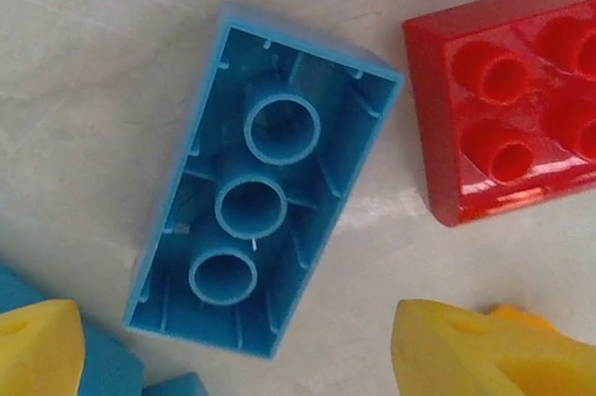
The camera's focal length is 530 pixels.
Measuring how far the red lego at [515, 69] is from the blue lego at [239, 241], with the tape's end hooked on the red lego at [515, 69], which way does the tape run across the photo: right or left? left
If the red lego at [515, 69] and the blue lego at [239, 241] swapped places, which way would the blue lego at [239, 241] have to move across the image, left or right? right
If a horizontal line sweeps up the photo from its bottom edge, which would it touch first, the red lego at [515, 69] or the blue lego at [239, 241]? the blue lego
